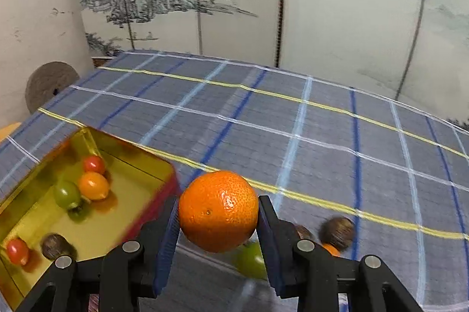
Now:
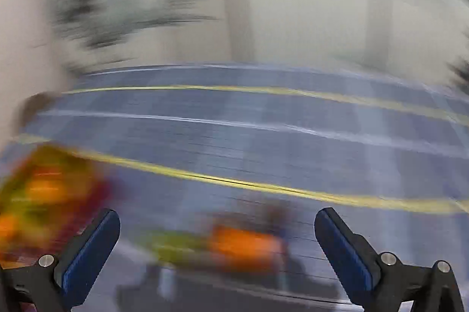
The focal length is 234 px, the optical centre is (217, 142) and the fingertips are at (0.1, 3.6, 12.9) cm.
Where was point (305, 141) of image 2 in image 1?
[350, 161]
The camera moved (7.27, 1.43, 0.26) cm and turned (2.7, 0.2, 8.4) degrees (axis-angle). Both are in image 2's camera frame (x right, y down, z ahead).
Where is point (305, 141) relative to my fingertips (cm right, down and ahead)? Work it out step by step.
Same point in image 1: (350, 161)
Lens distortion: too large to triangulate
Estimated depth: about 29.0 cm
Right of the camera: about 11.5 cm
Down from the camera: about -0.1 cm
From the fingertips = (right, down, depth) - fingertips = (11.5, -0.1, 29.0) - (0.1, 3.6, 12.9) = (11.4, -3.7, 16.1) cm
Between the fingers? no
